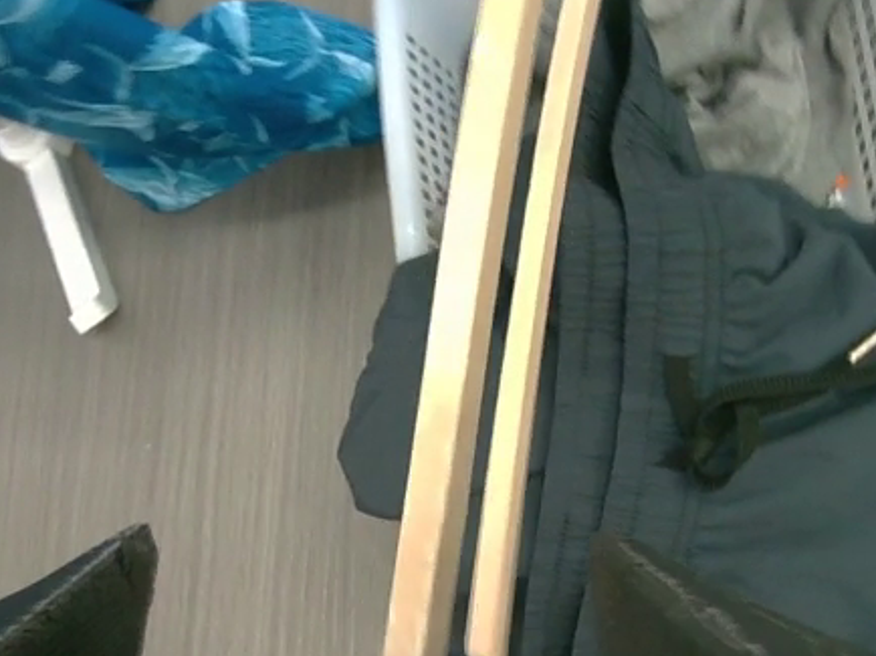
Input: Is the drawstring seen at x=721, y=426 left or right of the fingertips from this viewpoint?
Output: Right
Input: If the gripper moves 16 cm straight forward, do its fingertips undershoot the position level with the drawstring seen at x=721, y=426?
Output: No
